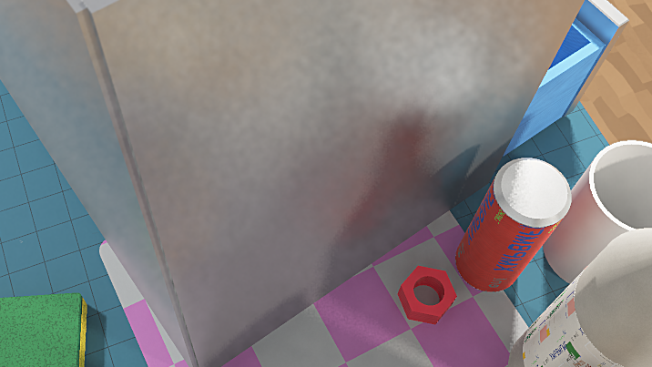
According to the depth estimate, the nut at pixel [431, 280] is sixty-three centimetres from the camera.
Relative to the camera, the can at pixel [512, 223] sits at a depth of fifty-three centimetres.
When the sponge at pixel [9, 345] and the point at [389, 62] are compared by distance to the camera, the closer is the point at [389, 62].
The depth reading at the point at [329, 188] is forty-five centimetres.
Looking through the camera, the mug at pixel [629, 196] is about sixty-four centimetres away.
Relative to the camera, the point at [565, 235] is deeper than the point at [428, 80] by twenty centimetres.
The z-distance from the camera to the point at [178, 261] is thirty-nine centimetres.
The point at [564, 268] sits sixty-four centimetres from the camera.
